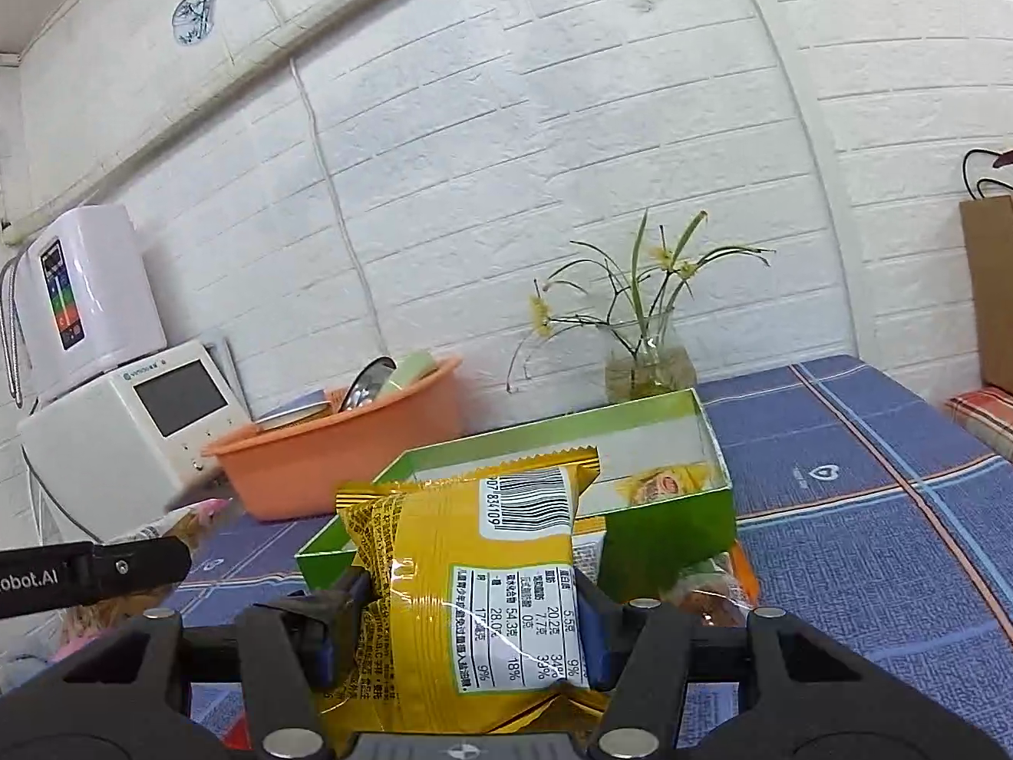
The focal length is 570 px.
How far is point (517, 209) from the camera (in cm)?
71.3
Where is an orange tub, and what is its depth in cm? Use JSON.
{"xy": [285, 473], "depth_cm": 63.7}
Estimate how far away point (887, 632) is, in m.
0.21
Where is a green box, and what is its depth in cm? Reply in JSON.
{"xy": [652, 542], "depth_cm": 28.7}
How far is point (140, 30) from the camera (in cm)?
76.2
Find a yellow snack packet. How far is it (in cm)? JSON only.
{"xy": [469, 560], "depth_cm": 12.3}
